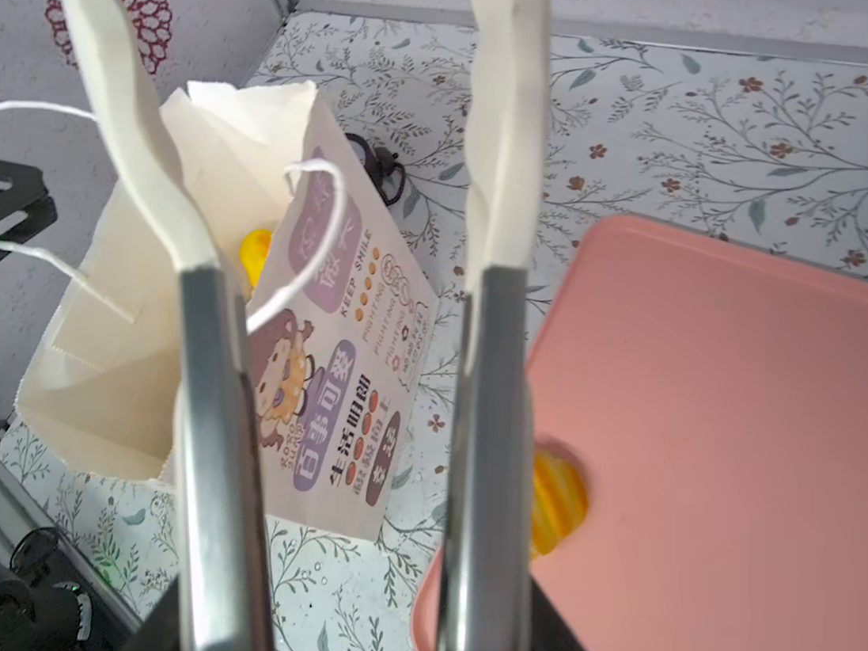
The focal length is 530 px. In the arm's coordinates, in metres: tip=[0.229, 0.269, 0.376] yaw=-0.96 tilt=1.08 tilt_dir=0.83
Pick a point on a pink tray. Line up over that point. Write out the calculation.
Pink tray: at (768, 403)
Spot straight below the gripper: (349, 570)
Offset right in the image ≈ 0.178 m
Offset up in the image ≈ 0.118 m
Image right, in the arm's axes = (cos(yaw), sin(yaw)) = (cos(-0.96), sin(-0.96)) = (0.574, -0.819)
Image up, in the arm's axes = (-sin(yaw), cos(yaw)) = (0.819, 0.574)
Move = offset right * image right + offset up * image up = 0.178 * (0.574, -0.819) + 0.118 * (0.819, 0.574) = (0.199, -0.078) m
Target = tip + move = (0.229, 0.269) + (0.199, -0.078) = (0.428, 0.191) m
Distance to move = sqrt(0.199^2 + (-0.078)^2) = 0.214 m
Lined up to begin with (within 0.02 m)? 0.214 >= 0.02, so no
